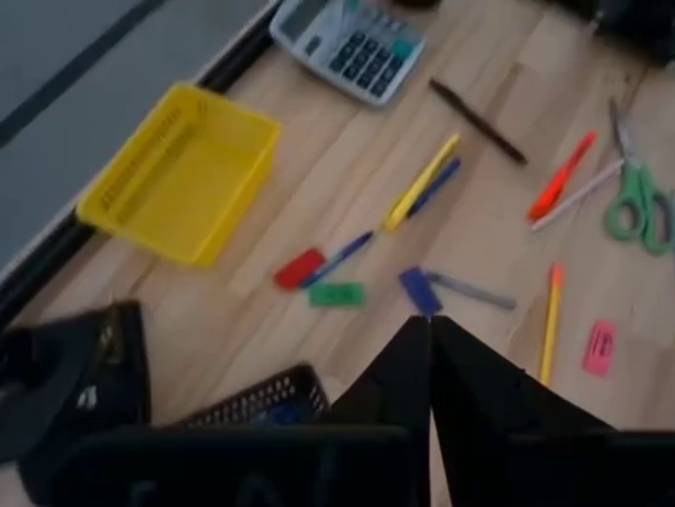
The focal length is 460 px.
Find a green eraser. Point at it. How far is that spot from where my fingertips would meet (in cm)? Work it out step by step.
Where the fingertips would meet: at (433, 342), depth ≈ 11.0 cm
Green eraser: at (328, 294), depth ≈ 41.9 cm
Forward = object depth - fingertip depth = 41.9 - 11.0 = 30.9 cm
Right of the fingertips ≈ -6.6 cm
Down from the fingertips ≈ 1.1 cm
Total distance = √(forward² + right² + down²) = √(30.9² + (-6.6)² + 1.1²) = 31.6 cm
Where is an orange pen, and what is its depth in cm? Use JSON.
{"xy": [545, 202], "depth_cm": 47.4}
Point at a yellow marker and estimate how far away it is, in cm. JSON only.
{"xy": [396, 216], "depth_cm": 44.8}
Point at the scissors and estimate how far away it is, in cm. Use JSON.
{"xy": [640, 199], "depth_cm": 48.5}
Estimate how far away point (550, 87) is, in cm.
54.0
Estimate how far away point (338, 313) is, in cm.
42.0
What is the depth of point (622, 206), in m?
0.489
